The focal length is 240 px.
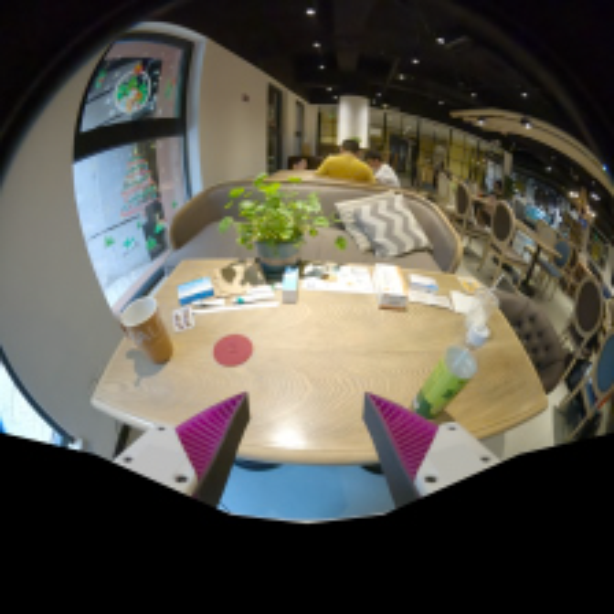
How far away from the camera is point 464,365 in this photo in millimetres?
298

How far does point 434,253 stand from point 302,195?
0.973 metres

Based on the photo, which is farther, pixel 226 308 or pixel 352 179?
pixel 352 179

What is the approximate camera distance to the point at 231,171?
2.147 metres

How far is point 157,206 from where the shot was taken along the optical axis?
1.304 meters

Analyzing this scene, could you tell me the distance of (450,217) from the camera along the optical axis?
295.2cm

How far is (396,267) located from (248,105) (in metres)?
2.826

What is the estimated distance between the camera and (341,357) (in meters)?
0.496

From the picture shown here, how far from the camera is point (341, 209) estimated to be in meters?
1.464

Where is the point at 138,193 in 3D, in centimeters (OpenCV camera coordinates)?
(-105.4, -69.7, 106.7)

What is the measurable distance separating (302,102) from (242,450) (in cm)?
652.2

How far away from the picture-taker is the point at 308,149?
200.15 inches

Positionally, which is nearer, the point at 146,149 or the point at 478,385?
the point at 478,385

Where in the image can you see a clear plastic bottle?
(461, 371)

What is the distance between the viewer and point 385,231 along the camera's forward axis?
4.397 ft

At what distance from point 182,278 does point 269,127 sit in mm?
3936

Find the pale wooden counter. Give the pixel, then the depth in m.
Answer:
[316,357], 0.496 m

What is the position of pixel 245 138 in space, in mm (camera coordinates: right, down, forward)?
(-747, -1976, 2243)

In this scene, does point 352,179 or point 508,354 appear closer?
point 508,354
